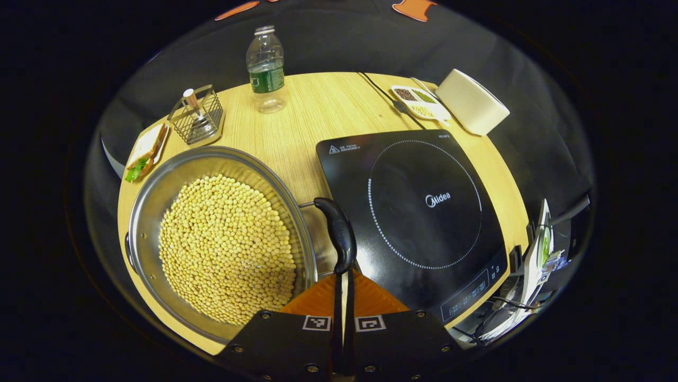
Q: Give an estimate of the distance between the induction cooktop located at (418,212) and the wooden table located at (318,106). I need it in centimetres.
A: Around 29 cm
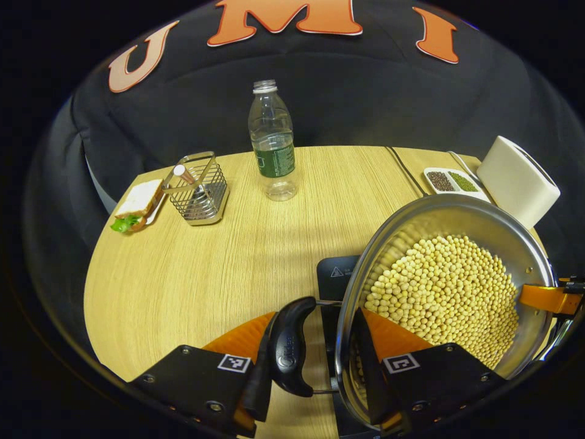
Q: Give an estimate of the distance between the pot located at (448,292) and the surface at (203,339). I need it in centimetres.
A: Around 28 cm
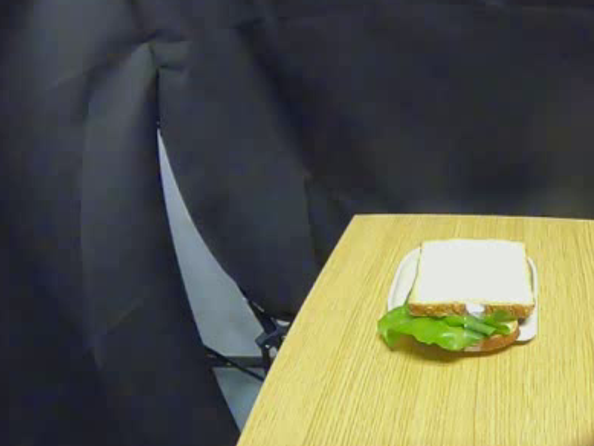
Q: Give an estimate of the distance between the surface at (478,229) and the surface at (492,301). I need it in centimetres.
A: Around 22 cm
